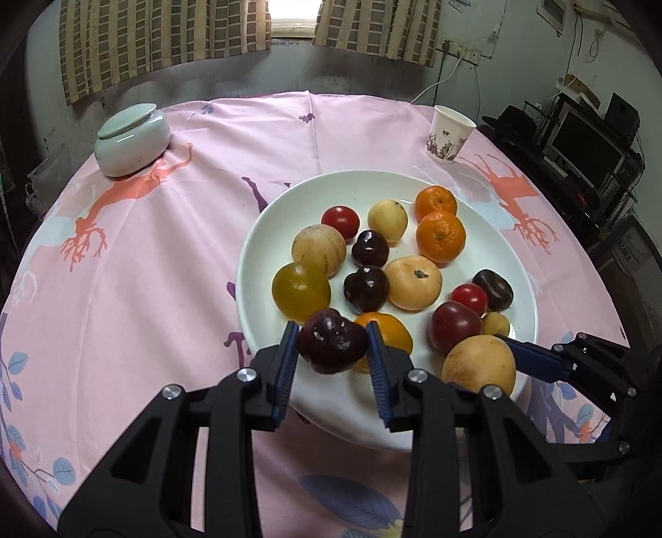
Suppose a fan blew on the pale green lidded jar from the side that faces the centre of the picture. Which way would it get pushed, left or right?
left
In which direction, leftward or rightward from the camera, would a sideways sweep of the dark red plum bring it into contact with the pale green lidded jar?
leftward
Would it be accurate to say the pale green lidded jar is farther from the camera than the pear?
yes
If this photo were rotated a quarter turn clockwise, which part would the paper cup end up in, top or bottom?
bottom
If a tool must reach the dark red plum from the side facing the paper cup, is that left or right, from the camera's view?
right
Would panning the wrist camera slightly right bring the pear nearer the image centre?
yes
